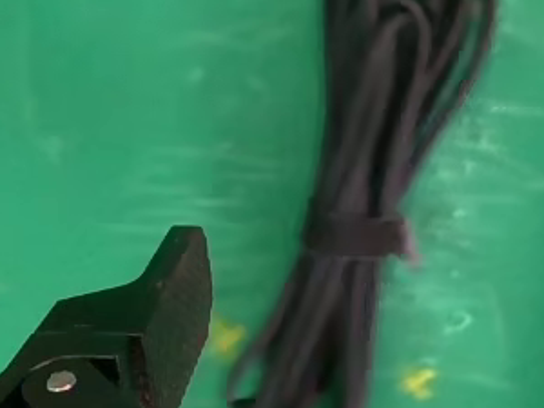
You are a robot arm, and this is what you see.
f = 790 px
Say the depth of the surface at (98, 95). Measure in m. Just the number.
0.209
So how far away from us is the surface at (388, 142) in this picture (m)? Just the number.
0.196
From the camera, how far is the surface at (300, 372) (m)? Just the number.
0.212
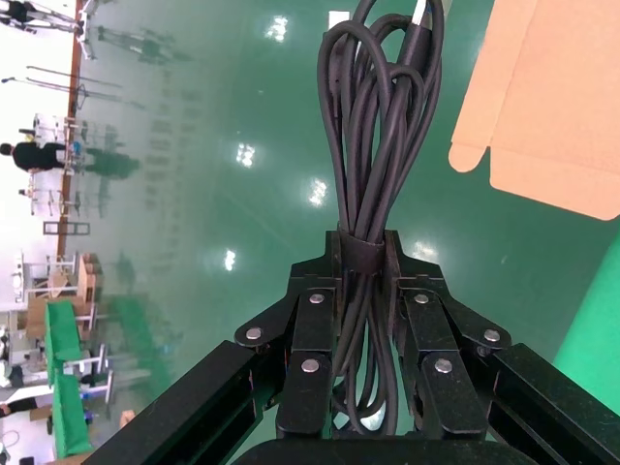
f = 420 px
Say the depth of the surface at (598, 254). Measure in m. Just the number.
0.411
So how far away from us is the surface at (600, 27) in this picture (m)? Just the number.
0.403
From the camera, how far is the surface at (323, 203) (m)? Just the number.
0.806
